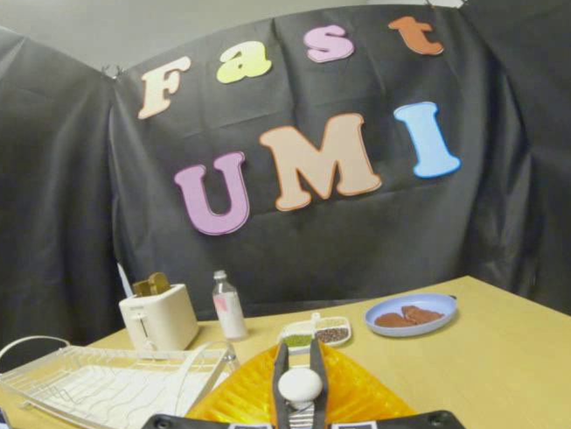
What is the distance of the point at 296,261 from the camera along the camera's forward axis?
0.993 meters

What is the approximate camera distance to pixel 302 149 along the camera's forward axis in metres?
1.005

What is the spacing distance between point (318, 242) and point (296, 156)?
361 millimetres

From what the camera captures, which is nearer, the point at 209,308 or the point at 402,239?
the point at 402,239

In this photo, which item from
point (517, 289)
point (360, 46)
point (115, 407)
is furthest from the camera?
point (360, 46)

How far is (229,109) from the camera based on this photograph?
1.091 m

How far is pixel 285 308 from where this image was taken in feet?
3.277

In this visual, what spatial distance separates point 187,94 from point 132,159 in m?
0.412

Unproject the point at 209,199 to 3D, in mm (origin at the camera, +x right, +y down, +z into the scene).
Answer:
(-295, -71, 1084)

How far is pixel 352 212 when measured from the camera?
944 millimetres

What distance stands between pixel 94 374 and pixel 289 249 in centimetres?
77.4

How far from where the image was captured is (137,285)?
0.649m

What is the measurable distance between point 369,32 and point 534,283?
4.283 ft

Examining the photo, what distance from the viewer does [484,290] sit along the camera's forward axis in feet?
1.795

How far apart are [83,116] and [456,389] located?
1583 millimetres

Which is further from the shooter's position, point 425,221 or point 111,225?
point 111,225

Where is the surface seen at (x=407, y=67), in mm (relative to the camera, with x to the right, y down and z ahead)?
(460, -673, 912)

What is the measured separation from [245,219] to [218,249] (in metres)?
0.171

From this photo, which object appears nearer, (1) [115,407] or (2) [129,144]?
(1) [115,407]

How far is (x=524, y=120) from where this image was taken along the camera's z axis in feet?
2.210

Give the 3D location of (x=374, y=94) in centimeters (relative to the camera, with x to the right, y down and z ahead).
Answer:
(32.3, -52.3, 94.8)

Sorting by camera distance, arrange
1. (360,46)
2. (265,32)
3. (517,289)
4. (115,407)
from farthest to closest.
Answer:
1. (265,32)
2. (360,46)
3. (517,289)
4. (115,407)

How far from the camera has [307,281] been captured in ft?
3.215
